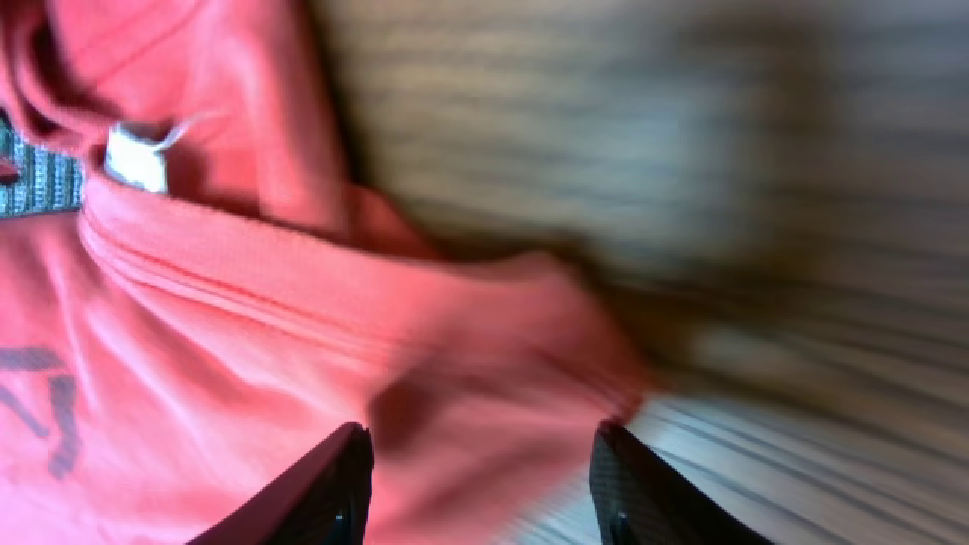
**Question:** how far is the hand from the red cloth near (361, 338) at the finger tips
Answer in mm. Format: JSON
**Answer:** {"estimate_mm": 37}

